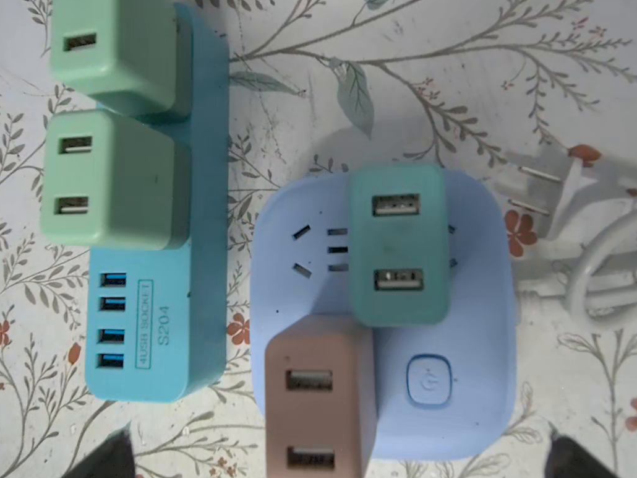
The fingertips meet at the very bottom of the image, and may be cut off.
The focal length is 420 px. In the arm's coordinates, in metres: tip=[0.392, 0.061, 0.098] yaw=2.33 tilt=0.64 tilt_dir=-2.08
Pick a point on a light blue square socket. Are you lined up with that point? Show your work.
Light blue square socket: at (469, 311)
Spot straight below the gripper: (345, 441)
Error right in the image ≈ 0.035 m
Error up in the image ≈ 0.027 m
Image right, in the arm's axes = (cos(yaw), sin(yaw)) = (cos(2.33), sin(2.33)) = (-0.688, 0.725)
Image up, in the arm's axes = (-sin(yaw), cos(yaw)) = (-0.725, -0.688)
Move = error right * image right + error up * image up = 0.035 * (-0.688, 0.725) + 0.027 * (-0.725, -0.688) = (-0.044, 0.007) m
New position = tip + move = (0.392, 0.061) + (-0.044, 0.007) = (0.348, 0.068) m
Distance to move = sqrt((-0.044)^2 + 0.007^2) = 0.045 m
Lined up (within 0.02 m)? 0.045 >= 0.02, so no
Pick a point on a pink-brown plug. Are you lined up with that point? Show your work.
Pink-brown plug: at (315, 405)
Spot straight below the gripper: (345, 441)
Error right in the image ≈ -0.008 m
Error up in the image ≈ 0.008 m
Image right, in the arm's axes = (cos(yaw), sin(yaw)) = (cos(2.33), sin(2.33)) = (-0.688, 0.725)
Image up, in the arm's axes = (-sin(yaw), cos(yaw)) = (-0.725, -0.688)
Move = error right * image right + error up * image up = -0.008 * (-0.688, 0.725) + 0.008 * (-0.725, -0.688) = (0.000, -0.011) m
New position = tip + move = (0.392, 0.061) + (0.000, -0.011) = (0.392, 0.050) m
Distance to move = sqrt(0.000^2 + (-0.011)^2) = 0.011 m
Lined up (within 0.02 m)? 0.011 < 0.02, so yes
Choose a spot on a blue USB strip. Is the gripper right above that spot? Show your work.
Blue USB strip: at (180, 322)
Spot straight below the gripper: (345, 441)
Error right in the image ≈ -0.076 m
Error up in the image ≈ 0.022 m
Image right, in the arm's axes = (cos(yaw), sin(yaw)) = (cos(2.33), sin(2.33)) = (-0.688, 0.725)
Image up, in the arm's axes = (-sin(yaw), cos(yaw)) = (-0.725, -0.688)
Move = error right * image right + error up * image up = -0.076 * (-0.688, 0.725) + 0.022 * (-0.725, -0.688) = (0.036, -0.070) m
New position = tip + move = (0.392, 0.061) + (0.036, -0.070) = (0.428, -0.009) m
Distance to move = sqrt(0.036^2 + (-0.070)^2) = 0.079 m
Lined up (within 0.02 m)? 0.079 >= 0.02, so no
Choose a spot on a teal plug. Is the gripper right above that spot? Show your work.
Teal plug: at (401, 246)
Spot straight below the gripper: (345, 441)
Error right in the image ≈ 0.015 m
Error up in the image ≈ 0.045 m
Image right, in the arm's axes = (cos(yaw), sin(yaw)) = (cos(2.33), sin(2.33)) = (-0.688, 0.725)
Image up, in the arm's axes = (-sin(yaw), cos(yaw)) = (-0.725, -0.688)
Move = error right * image right + error up * image up = 0.015 * (-0.688, 0.725) + 0.045 * (-0.725, -0.688) = (-0.043, -0.020) m
New position = tip + move = (0.392, 0.061) + (-0.043, -0.020) = (0.349, 0.041) m
Distance to move = sqrt((-0.043)^2 + (-0.020)^2) = 0.047 m
Lined up (within 0.02 m)? 0.047 >= 0.02, so no
